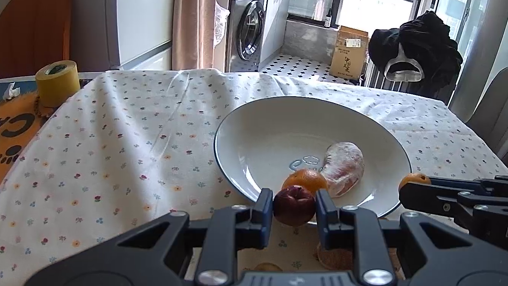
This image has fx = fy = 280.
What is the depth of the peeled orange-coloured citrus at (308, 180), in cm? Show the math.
Actual span ≈ 3.5 cm
Edge pixels: (287, 177), (327, 184)
Span in the image = sqrt((327 - 287)^2 + (184 - 177)^2) = 41 px
Depth = focal length * actual span / span in the image = 280 * 3.5 / 41 = 23.9 cm
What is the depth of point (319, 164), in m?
0.32
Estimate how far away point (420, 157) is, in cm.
36.8
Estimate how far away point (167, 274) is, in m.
0.06
